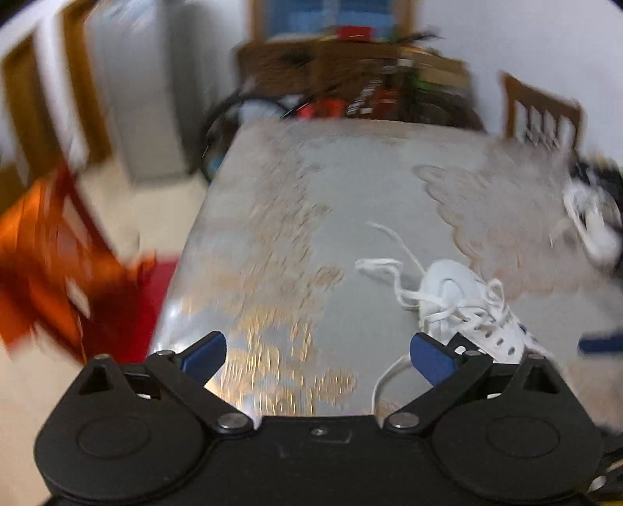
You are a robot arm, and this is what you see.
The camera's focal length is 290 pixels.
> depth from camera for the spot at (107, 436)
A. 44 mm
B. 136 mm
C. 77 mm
A
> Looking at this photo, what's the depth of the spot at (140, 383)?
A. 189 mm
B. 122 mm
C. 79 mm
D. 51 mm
C
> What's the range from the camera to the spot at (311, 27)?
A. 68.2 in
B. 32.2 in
A
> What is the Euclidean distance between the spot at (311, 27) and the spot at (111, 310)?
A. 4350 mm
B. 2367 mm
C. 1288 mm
B
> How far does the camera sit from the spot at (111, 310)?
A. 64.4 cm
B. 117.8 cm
A
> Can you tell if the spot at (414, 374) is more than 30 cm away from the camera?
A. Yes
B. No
B
